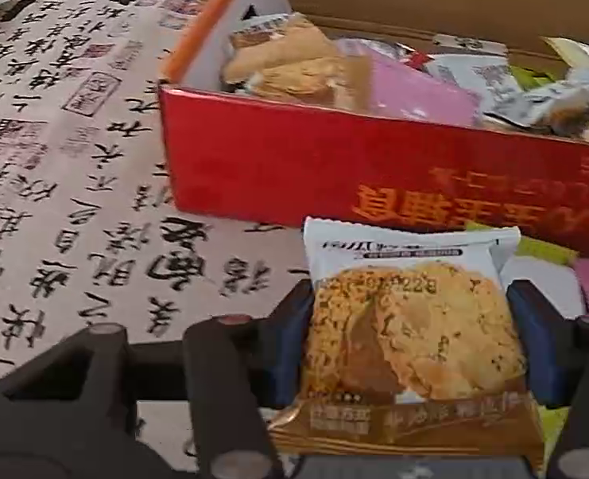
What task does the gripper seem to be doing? It seems to be moving a packaged snack to or from an open box of snacks.
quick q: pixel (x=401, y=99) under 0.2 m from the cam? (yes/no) no
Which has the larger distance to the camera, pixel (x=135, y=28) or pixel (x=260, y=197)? pixel (x=135, y=28)
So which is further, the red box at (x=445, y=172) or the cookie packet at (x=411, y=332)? the red box
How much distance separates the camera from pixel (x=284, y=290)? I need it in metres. 0.250 m
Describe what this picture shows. A black gripper holds a wrapped snack with cookies pictured on it, in front of an open red box full of assorted packets on a cloth printed with Chinese calligraphy.
